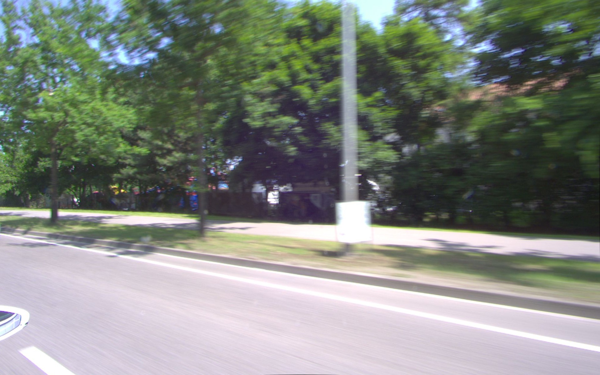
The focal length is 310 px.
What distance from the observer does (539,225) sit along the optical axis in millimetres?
14381

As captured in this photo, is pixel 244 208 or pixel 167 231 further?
pixel 244 208

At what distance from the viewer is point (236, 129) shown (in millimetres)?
17143

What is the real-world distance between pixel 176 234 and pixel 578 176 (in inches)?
590

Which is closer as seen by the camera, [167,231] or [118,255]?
[118,255]

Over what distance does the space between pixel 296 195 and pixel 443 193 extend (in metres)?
10.4

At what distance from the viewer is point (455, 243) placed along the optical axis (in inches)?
318

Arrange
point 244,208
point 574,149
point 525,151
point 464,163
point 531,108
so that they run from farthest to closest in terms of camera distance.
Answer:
point 244,208
point 464,163
point 525,151
point 531,108
point 574,149

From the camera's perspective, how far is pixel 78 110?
38.7 feet

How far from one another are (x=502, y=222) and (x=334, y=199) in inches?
406

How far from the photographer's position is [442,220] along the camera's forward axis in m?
16.1

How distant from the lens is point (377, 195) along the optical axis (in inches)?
705

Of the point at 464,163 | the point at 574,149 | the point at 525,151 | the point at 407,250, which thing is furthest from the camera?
the point at 464,163

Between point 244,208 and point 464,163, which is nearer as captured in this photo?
point 464,163

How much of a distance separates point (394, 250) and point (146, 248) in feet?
21.4

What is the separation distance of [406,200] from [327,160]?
16.4ft

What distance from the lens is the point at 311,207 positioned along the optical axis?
21.3m

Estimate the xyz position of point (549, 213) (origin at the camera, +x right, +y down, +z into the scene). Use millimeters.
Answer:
(9535, 735, 11761)

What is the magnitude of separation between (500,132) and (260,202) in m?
16.0

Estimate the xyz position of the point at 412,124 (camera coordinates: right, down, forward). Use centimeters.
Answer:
(534, -313, 1462)

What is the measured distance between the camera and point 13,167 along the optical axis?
142 feet

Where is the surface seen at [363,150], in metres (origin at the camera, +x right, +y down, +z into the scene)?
(2.50, -1.63, 12.13)

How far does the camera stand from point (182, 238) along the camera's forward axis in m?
9.21
